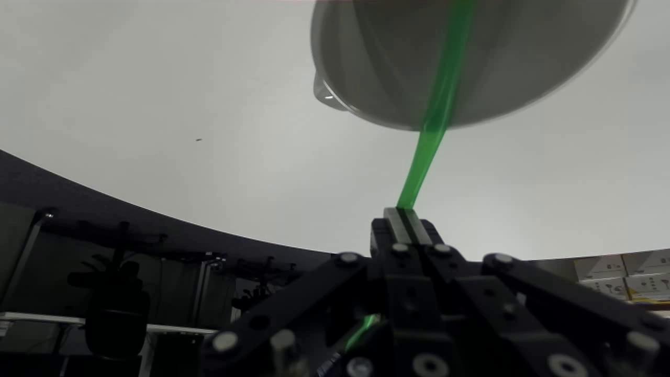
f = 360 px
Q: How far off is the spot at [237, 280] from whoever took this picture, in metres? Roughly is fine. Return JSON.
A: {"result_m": 4.36}
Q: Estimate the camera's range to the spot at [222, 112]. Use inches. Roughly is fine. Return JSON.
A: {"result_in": 12}
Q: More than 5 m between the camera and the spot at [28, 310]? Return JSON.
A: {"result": false}
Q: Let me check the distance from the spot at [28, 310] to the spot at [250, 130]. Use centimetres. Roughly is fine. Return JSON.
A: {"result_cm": 367}
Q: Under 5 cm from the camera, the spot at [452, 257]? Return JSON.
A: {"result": false}
